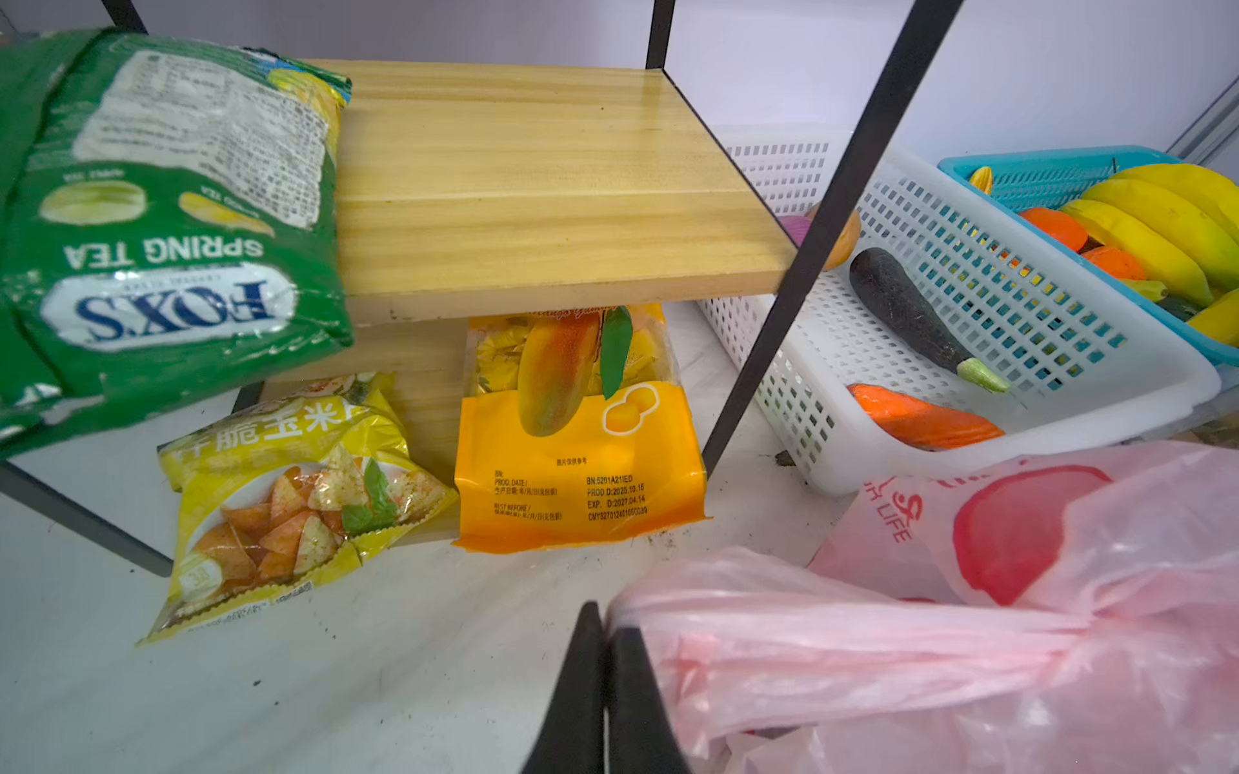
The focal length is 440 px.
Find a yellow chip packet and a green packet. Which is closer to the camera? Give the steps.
Yellow chip packet: at (303, 487), depth ≈ 21.3 cm
Green packet: at (174, 291), depth ≈ 9.4 cm
Comparison: 9.4 < 21.3
Closer: green packet
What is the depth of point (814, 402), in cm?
24.9
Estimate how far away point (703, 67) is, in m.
0.402
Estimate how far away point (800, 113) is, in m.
0.445
